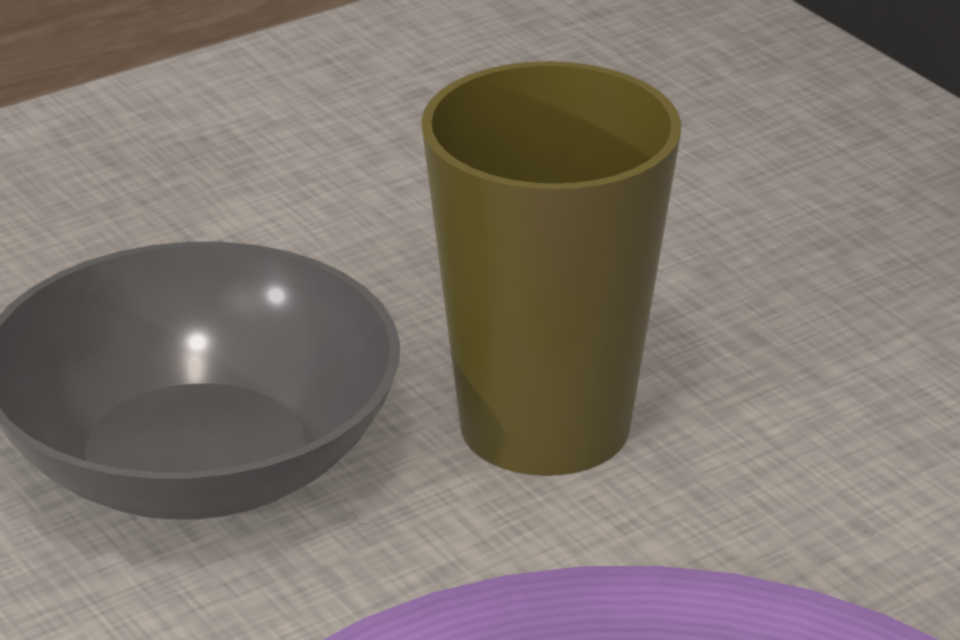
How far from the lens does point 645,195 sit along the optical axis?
0.787 metres

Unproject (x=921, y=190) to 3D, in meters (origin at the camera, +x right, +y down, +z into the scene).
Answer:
(0.157, -0.046, 0.984)

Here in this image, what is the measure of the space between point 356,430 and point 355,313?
67mm

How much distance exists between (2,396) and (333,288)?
0.109 m

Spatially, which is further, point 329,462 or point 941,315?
point 941,315

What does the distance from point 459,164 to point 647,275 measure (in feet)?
0.227

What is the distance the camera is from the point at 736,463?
0.847m

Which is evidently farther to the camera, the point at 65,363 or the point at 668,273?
the point at 668,273

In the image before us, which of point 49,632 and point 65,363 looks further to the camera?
point 65,363

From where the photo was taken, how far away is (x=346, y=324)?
33.87 inches

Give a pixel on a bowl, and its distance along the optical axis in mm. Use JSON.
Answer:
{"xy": [193, 376], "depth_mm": 875}

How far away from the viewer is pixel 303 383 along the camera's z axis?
865mm

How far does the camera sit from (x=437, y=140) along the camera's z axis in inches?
32.05

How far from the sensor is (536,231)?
78.2 cm

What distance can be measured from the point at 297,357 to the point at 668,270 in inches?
5.61

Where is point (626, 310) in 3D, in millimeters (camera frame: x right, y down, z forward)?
(43, -3, 811)

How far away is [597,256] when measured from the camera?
79.0 cm

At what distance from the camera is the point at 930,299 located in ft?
3.032
